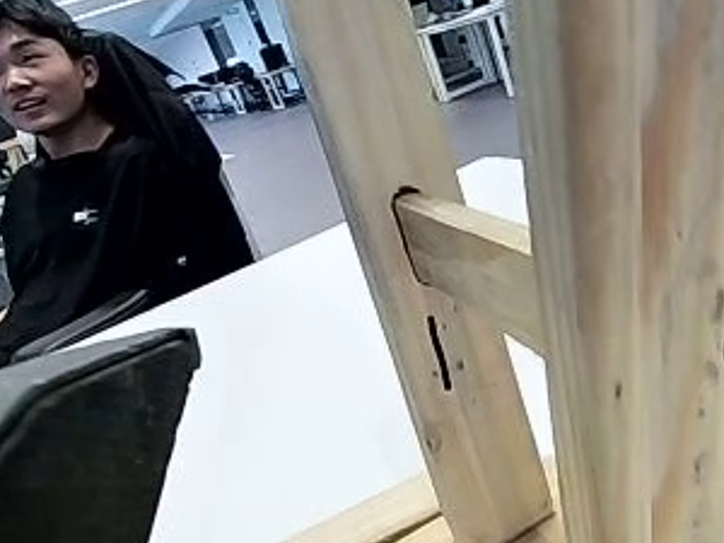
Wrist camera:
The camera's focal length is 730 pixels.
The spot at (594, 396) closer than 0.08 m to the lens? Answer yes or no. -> No
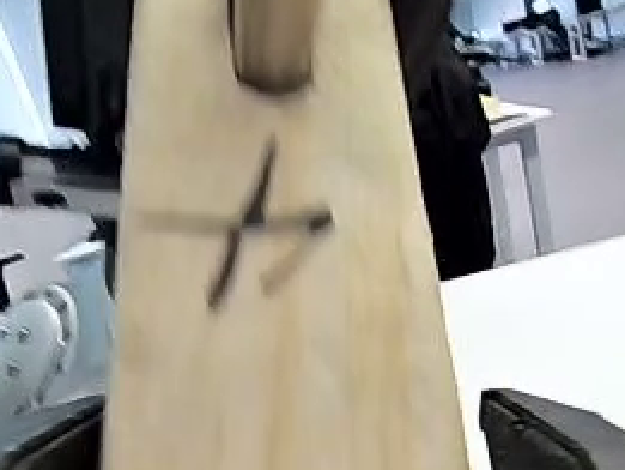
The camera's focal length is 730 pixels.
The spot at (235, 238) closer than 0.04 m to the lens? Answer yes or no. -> No
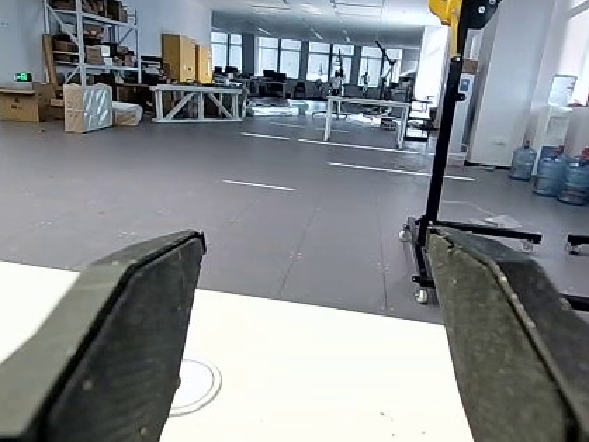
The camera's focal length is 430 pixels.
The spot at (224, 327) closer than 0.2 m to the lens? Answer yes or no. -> No
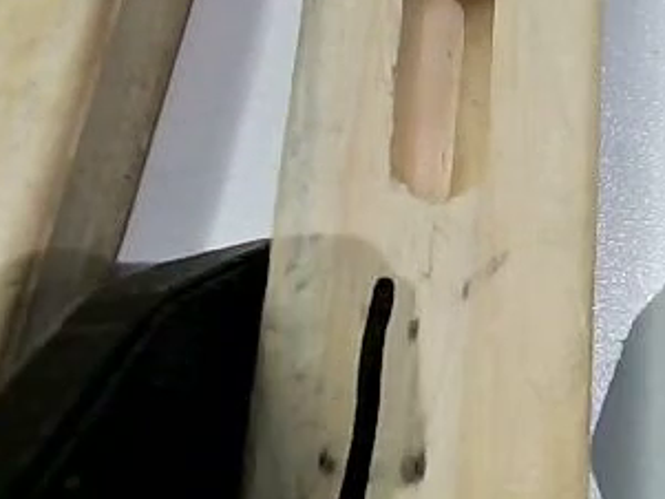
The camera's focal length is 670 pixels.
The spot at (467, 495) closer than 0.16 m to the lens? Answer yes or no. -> Yes
